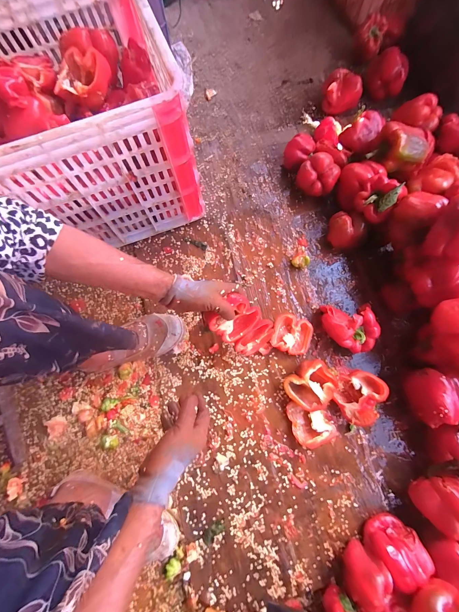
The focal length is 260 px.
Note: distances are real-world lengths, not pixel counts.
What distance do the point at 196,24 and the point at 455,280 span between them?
111.1 centimetres

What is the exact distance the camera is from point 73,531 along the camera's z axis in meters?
0.289

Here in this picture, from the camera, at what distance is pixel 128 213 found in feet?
1.744

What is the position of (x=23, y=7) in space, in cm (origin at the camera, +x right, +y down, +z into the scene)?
(-35.7, -51.7, 45.1)

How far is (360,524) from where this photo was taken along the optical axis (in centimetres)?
49.3

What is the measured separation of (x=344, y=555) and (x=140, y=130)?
79.3 cm

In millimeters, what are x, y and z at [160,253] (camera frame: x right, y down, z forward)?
(-166, -127, 626)

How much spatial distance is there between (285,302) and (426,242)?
0.935ft

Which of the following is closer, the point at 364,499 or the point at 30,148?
the point at 30,148

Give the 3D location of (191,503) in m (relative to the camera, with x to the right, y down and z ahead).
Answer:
(-0.073, 0.378, 0.499)

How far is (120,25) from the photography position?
1.683ft

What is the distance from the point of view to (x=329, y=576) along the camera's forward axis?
47.1 centimetres

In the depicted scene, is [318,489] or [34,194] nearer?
[34,194]

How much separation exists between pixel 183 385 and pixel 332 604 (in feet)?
1.444

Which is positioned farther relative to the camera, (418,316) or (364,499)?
(418,316)

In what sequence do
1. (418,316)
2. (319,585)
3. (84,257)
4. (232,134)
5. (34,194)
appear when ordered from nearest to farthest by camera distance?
(84,257) → (34,194) → (319,585) → (418,316) → (232,134)

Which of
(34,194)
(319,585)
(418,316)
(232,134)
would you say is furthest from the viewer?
(232,134)

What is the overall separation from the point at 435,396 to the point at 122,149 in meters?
0.673

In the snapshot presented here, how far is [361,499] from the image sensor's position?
503 millimetres

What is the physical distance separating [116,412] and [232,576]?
14.52 inches

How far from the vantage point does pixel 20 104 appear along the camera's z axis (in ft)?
1.669

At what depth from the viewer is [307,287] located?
1.996 ft

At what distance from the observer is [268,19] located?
36.02 inches
